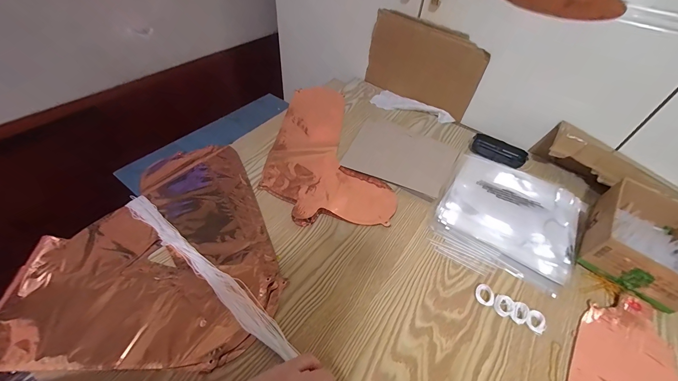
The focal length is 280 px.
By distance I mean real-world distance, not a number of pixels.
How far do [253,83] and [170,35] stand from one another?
28.7cm

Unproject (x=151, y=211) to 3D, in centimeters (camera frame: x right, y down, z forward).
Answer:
(-29.5, 3.3, 44.9)

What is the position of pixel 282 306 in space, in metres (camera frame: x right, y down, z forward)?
(-0.075, 0.154, 0.377)

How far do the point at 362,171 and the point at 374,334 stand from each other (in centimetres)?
30.0

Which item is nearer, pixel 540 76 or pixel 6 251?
pixel 540 76

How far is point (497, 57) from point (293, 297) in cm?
66.3

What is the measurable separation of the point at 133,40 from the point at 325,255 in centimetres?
86.2

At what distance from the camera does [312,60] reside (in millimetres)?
1199

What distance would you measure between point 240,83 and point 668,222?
112.9 cm

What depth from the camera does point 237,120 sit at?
2.256ft

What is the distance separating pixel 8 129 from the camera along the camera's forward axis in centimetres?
61.2

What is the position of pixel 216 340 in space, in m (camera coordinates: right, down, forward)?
(-0.147, 0.180, 0.342)

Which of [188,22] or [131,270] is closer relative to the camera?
[131,270]

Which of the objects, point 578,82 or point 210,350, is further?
point 578,82

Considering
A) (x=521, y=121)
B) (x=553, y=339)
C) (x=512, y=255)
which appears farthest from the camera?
(x=521, y=121)

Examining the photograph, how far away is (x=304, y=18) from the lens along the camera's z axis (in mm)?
1089

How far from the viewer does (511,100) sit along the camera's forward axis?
0.68 meters

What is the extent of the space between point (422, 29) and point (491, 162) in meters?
0.33

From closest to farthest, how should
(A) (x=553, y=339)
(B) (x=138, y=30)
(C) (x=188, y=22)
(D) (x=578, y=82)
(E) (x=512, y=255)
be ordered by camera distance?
(A) (x=553, y=339) < (E) (x=512, y=255) < (D) (x=578, y=82) < (B) (x=138, y=30) < (C) (x=188, y=22)

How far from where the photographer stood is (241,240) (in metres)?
0.43

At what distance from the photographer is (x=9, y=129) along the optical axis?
0.61 meters

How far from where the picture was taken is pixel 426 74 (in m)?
0.68

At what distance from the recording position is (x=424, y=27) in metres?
0.63
